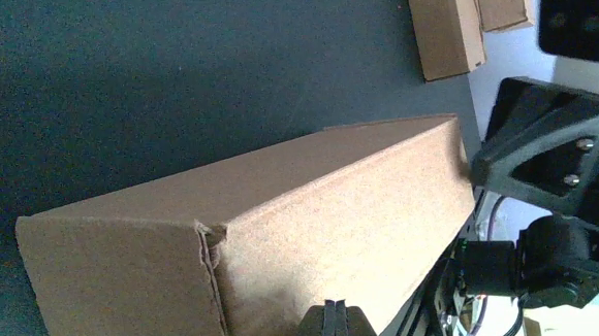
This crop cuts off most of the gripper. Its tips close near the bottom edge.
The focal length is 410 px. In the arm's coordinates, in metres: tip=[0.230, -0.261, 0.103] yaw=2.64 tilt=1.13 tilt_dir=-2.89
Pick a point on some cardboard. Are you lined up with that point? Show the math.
Cardboard: at (172, 281)
Where the gripper would land, going straight down: (110, 305)
Gap right in the image ≈ -0.029 m (measured parallel to the ground, though from here the point appears right of the landing spot)
Gap up in the image ≈ 0.011 m
Image right, in the arm's axes = (cos(yaw), sin(yaw)) = (cos(2.64), sin(2.64)) = (-0.877, 0.481)
Image up, in the arm's axes = (-sin(yaw), cos(yaw)) = (-0.481, -0.877)
Move = gap right · image right + gap up · image up = -0.029 · (-0.877, 0.481) + 0.011 · (-0.481, -0.877) = (0.020, -0.024) m
Target = tip + move = (0.230, -0.261) + (0.020, -0.024) = (0.250, -0.285) m
Length of the move = √(0.020² + (-0.024)²) = 0.031 m
Lined up (within 0.02 m)? 0.031 ≥ 0.02, so no
